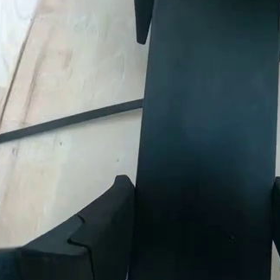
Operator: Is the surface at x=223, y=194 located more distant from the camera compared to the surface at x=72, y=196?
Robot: no
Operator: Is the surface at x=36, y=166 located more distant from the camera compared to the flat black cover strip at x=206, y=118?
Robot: yes
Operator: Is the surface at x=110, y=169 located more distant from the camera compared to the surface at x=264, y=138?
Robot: yes
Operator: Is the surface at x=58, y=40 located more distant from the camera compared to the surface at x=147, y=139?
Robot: yes
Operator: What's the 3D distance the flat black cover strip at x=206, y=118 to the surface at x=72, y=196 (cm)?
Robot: 8.2 cm
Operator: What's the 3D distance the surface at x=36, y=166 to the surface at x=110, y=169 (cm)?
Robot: 3.7 cm
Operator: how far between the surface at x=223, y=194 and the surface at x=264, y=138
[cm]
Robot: 2.3 cm
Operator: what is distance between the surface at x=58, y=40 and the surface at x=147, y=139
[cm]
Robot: 10.3 cm
